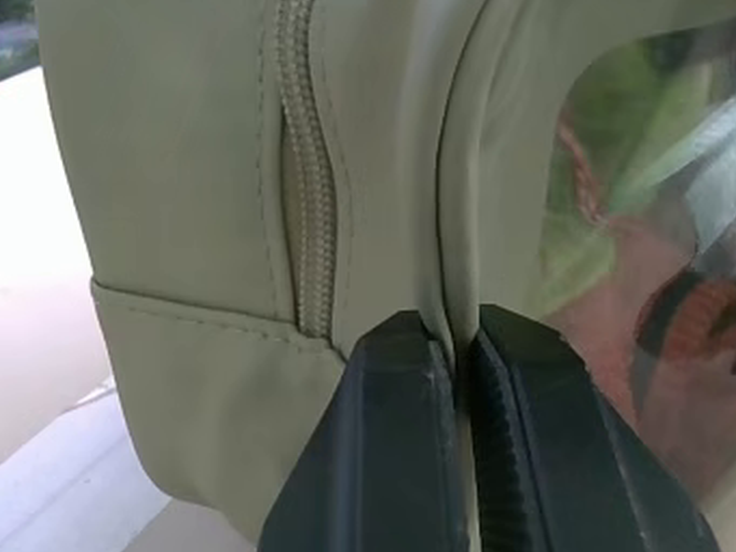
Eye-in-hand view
(1) Ranking the surface at [1, 525] and the surface at [255, 214] by distance from the camera, which comes out farther?
Solution: The surface at [1, 525]
(2) The surface at [216, 389] from the surface at [413, 59], distance?
Solution: About 0.081 meters
(3) Need depth of the surface at [428, 33] from the camera.
Solution: About 0.087 meters
(4) What's the camera depth reading for the surface at [85, 197]?
Solution: About 0.151 meters
(5) distance camera the surface at [216, 389]
Solution: About 0.150 meters
